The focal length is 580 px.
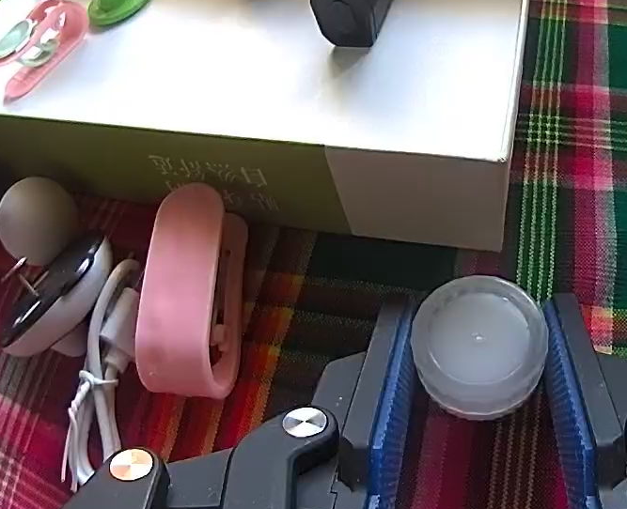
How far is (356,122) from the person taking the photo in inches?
6.53

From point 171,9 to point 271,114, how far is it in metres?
0.087

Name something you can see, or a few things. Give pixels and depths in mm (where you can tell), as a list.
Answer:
- white round cap (478, 356): 106 mm
- pink clip (187, 298): 123 mm
- white cable (98, 381)

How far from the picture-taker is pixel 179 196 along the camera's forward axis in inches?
5.30

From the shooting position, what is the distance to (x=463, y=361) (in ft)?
0.349

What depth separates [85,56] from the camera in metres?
0.219

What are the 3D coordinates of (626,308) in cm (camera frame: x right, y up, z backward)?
(7.1, -1.4, -11.9)

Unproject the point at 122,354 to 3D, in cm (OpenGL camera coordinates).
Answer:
(-4.7, -2.5, -13.5)

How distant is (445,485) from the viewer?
112mm

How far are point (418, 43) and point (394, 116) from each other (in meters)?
0.033

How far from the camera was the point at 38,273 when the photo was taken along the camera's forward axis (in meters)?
0.156

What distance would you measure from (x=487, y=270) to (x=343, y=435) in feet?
0.220

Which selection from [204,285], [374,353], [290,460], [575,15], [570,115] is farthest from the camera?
[575,15]

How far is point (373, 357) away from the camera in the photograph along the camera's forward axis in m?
0.100

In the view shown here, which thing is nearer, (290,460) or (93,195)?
(290,460)

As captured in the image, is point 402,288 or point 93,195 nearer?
point 402,288

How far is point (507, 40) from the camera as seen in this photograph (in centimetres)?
17.0

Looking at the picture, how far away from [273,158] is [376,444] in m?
0.068
